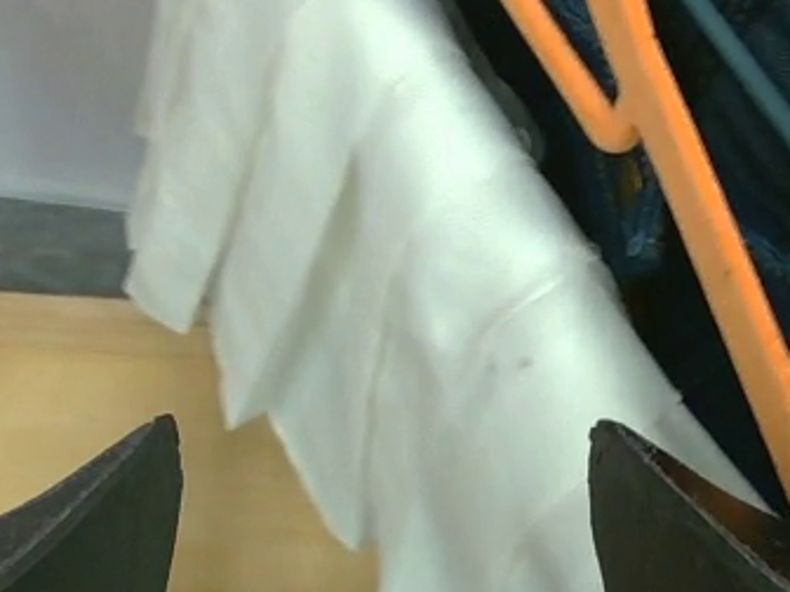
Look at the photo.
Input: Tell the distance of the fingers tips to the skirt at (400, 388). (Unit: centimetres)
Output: 13.3 cm.
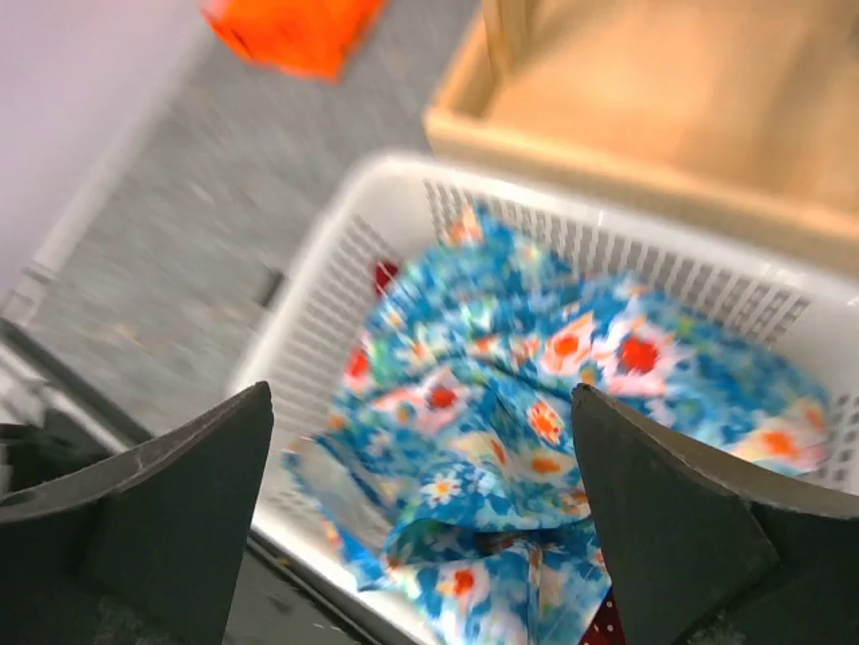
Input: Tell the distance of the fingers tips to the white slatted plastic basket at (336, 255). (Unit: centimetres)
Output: 24.0 cm.
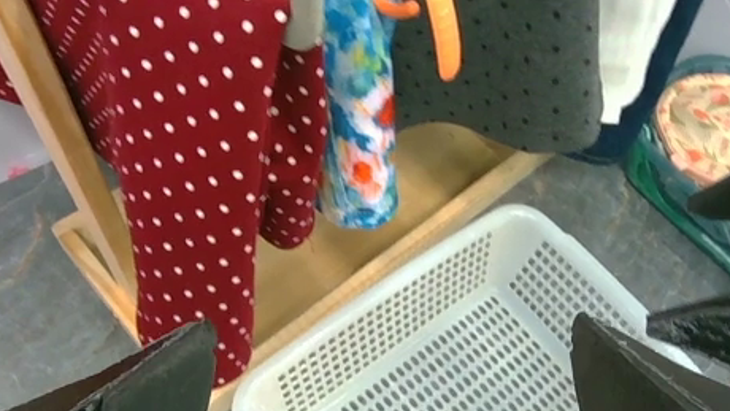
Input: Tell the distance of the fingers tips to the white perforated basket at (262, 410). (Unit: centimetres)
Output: 38.3 cm.
